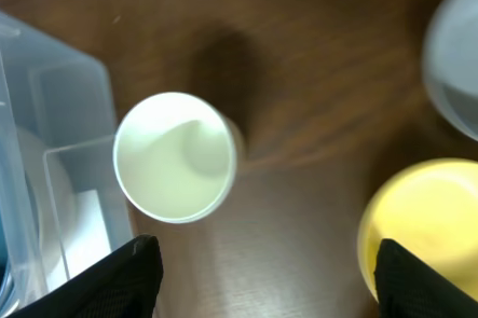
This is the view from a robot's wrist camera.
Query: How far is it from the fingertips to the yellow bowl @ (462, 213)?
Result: About 22.9 centimeters.
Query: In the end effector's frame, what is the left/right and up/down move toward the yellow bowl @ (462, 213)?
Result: Right 15.1 centimeters and down 9.2 centimeters.
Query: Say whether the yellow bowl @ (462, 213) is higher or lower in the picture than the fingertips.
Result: Higher.
